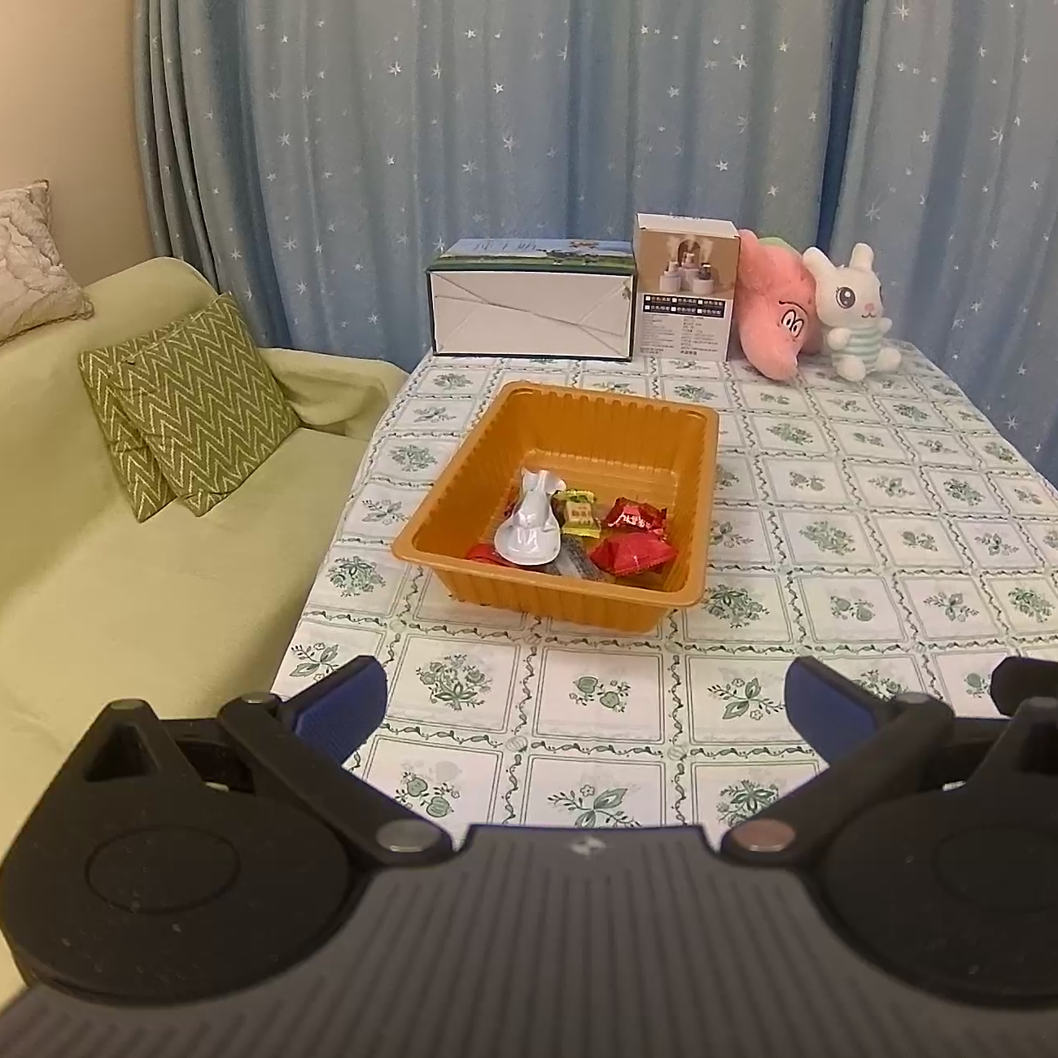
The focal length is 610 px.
**Question:** 13 in of clearance, enough for the orange plastic tray? Return a boolean.
**Answer:** true

**Question:** Does the white rabbit plush or the orange plastic tray sit farther from the camera?
**Answer:** the white rabbit plush

**Question:** What is the distance between the camera and the small product box at (501,295)?
**Answer:** 29.5 in

